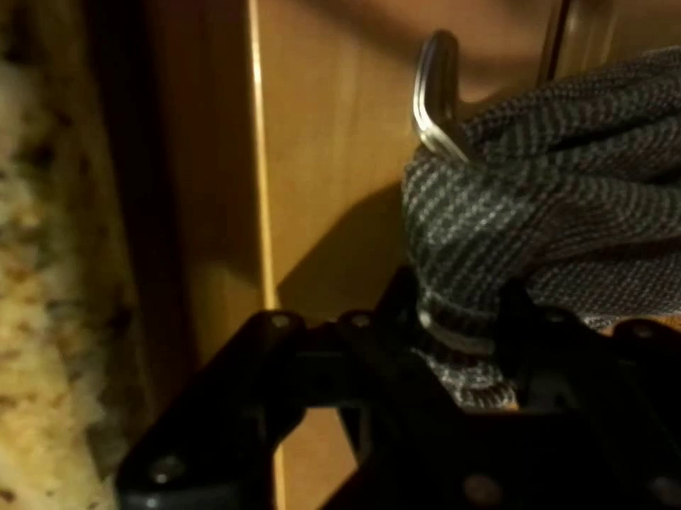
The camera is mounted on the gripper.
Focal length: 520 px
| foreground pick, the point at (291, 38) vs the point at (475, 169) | point at (291, 38) |
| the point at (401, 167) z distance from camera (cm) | 14.5 |
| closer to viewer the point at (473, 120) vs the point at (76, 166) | point at (76, 166) |
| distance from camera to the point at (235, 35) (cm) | 10.3 |
